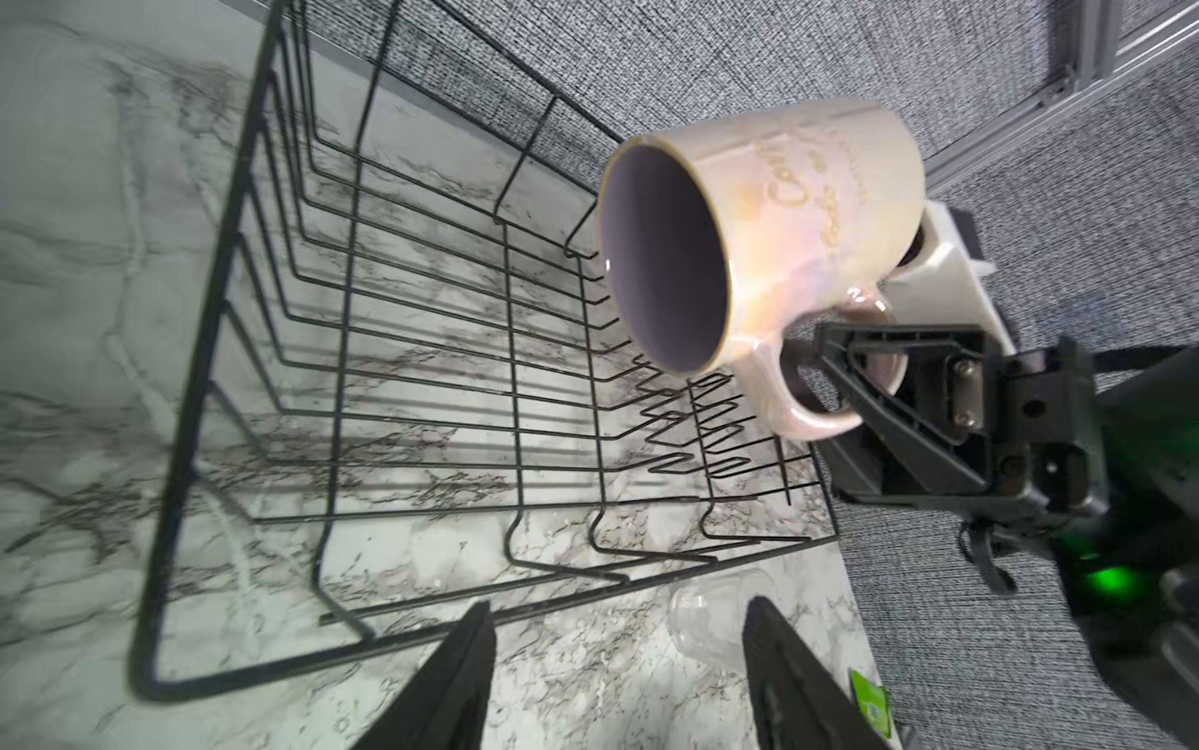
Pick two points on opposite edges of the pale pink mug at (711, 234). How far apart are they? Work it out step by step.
Actual size ≈ 11.1 cm
Edge pixels: (598, 202), (877, 283)
Size in pixels = √((877 − 598)² + (283 − 202)²) = 291 px
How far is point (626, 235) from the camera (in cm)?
16.7
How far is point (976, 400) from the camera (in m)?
0.151
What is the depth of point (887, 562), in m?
0.655
